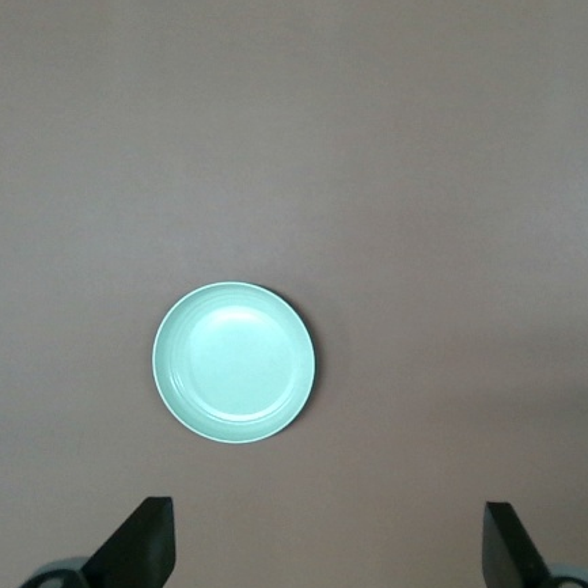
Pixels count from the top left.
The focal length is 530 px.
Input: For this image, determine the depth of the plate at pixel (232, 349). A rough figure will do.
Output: ~66 centimeters
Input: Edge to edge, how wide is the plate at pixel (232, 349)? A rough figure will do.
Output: ~20 centimeters
